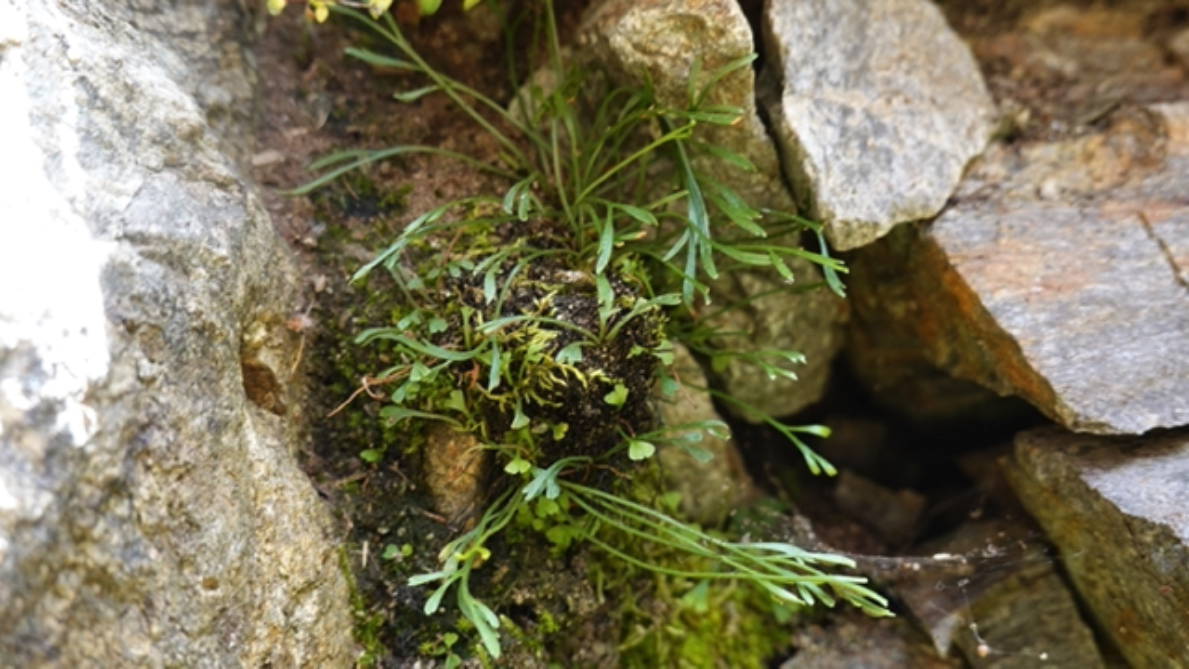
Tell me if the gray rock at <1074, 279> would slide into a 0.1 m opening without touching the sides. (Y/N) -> Y.
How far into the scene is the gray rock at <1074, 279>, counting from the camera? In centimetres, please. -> About 34.3 cm.
